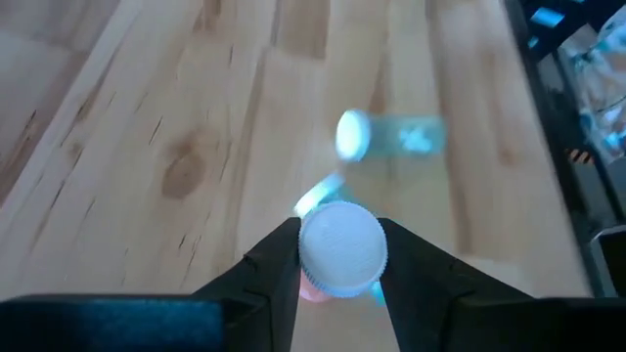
Prompt: What is the true 3D distance from the spot at (x=525, y=151) to the spot at (x=564, y=54) in cm? A rough figure will do.
Response: 256

Prompt: What is the true 3D distance from the spot at (x=586, y=73) to the spot at (x=326, y=100) in cm? A rough figure will do.
Response: 267

Prompt: What is the true 3D distance from the spot at (x=172, y=272) to the spot at (x=293, y=270) in cm? A rough figure will do.
Response: 8

Prompt: depth check: the spot at (x=337, y=62) beyond the spot at (x=586, y=73)? Write 1 for yes and 0 for no.
Response: 0

Prompt: Guess how far the spot at (x=293, y=270) is from the lens. [cm] A rough figure will do.
Response: 8

